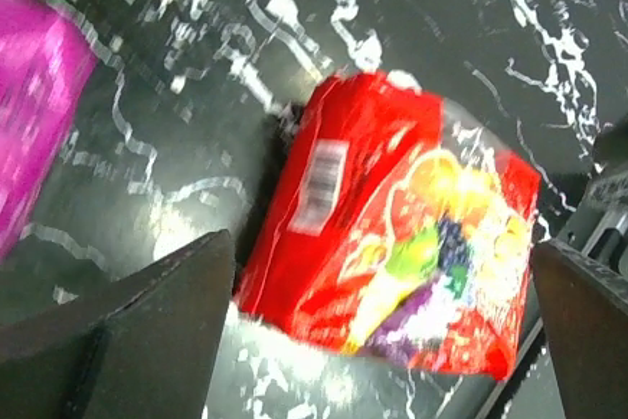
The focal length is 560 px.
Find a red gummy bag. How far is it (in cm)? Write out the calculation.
Position in the image: (389, 255)
Edges: (365, 354), (458, 107)
Span in the image = sqrt((458 - 365)^2 + (354 - 107)^2) = 264 px
Physical span: about 13.9 cm
Distance from the camera = focal length * physical span / span in the image = 560 * 13.9 / 264 = 29.5 cm
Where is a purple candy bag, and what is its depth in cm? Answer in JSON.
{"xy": [12, 64], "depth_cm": 22.1}
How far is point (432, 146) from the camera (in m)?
0.284
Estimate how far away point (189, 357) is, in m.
0.116
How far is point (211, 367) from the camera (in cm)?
13.1
